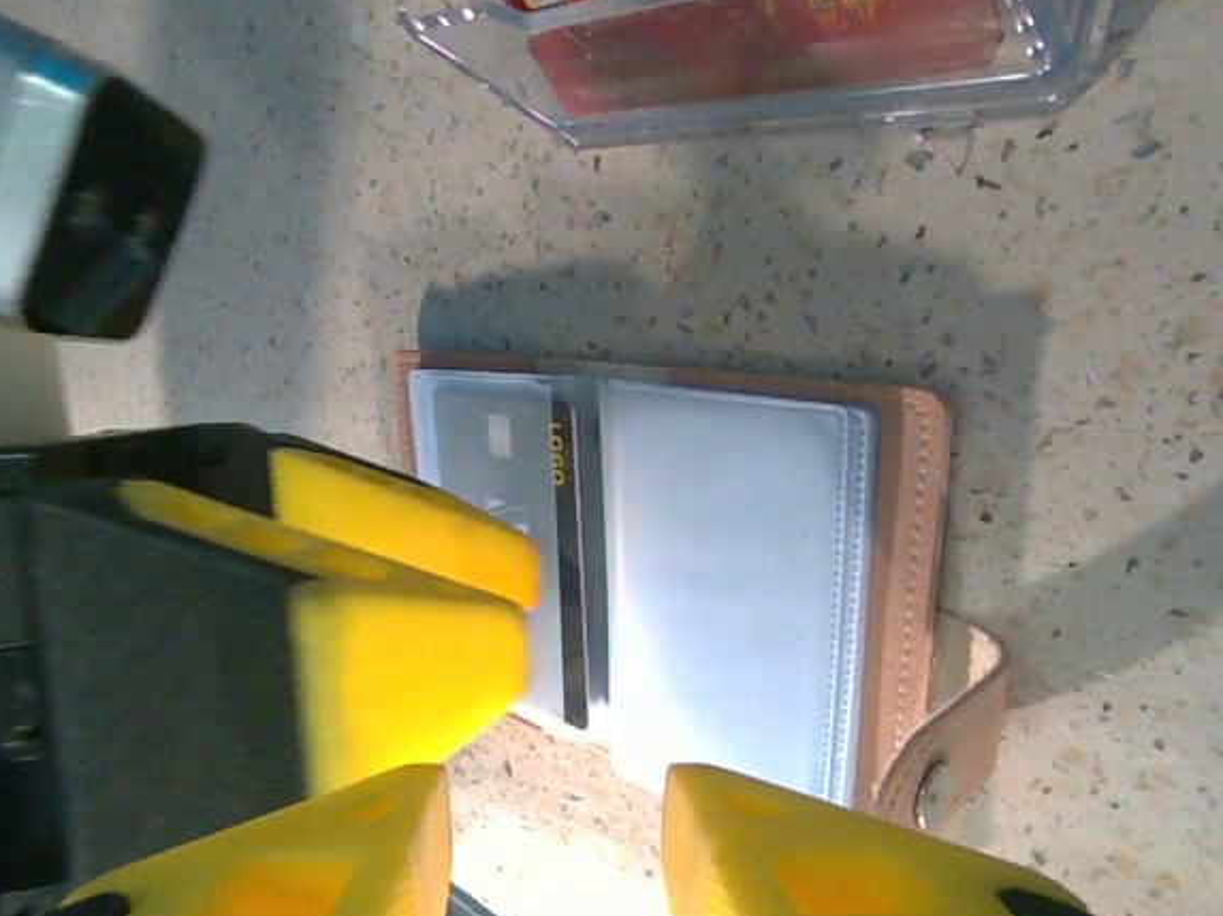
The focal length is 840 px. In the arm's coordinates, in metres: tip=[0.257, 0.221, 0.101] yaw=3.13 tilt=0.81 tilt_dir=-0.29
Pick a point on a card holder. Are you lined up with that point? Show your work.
Card holder: at (927, 754)
Spot straight below the gripper: (889, 600)
Gap right in the image ≈ 0.019 m
Gap up in the image ≈ -0.010 m
Image right, in the arm's axes = (cos(yaw), sin(yaw)) = (cos(3.13), sin(3.13)) = (-1.000, 0.012)
Image up, in the arm's axes = (-sin(yaw), cos(yaw)) = (-0.012, -1.000)
Move = gap right × image right + gap up × image up = 0.019 × (-1.000, 0.012) + (-0.010) × (-0.012, -1.000) = (-0.019, 0.010) m
Goal = tip + move = (0.257, 0.221) + (-0.019, 0.010) = (0.238, 0.231) m
Distance to move = √((-0.019)² + 0.010²) = 0.021 m
Lined up (within 0.02 m)? 0.021 ≥ 0.02, so no
